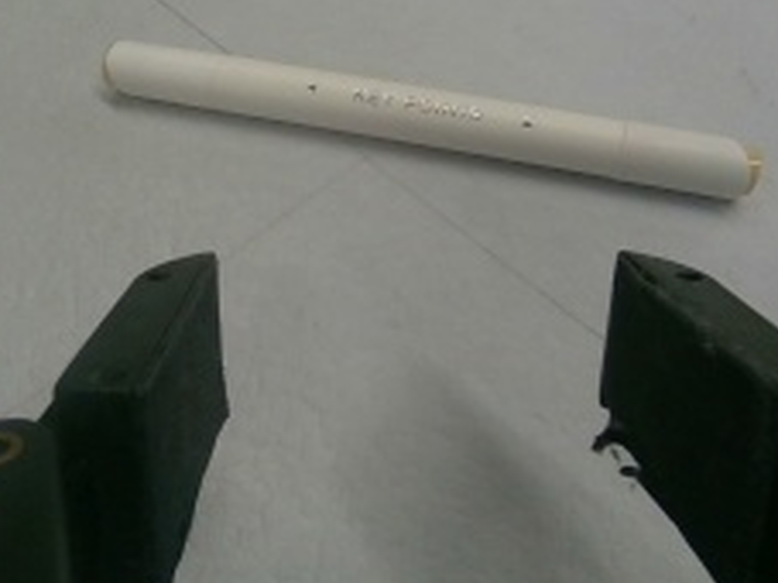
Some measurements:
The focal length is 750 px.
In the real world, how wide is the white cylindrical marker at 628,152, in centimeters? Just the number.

1.3

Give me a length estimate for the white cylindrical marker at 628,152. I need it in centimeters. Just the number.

14.4

